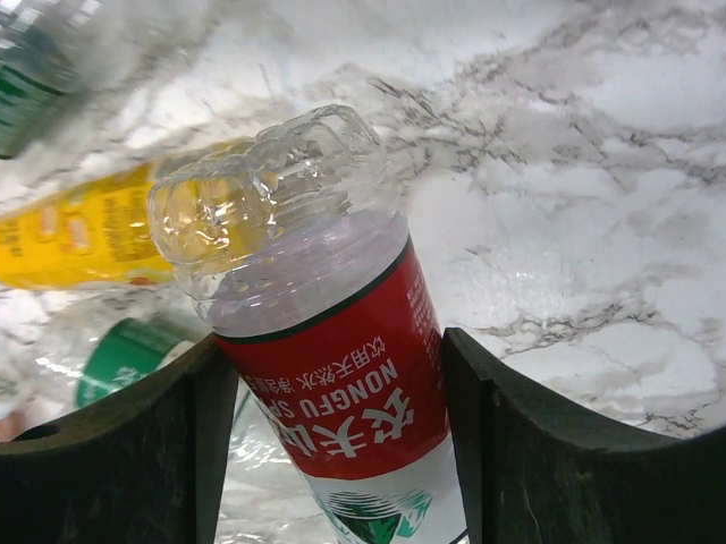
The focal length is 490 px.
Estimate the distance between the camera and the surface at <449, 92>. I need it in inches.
10.7 inches
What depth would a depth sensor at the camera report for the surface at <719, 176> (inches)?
10.4 inches
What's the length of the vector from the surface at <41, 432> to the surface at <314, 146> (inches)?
2.8 inches
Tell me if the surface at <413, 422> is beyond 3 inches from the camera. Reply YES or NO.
YES
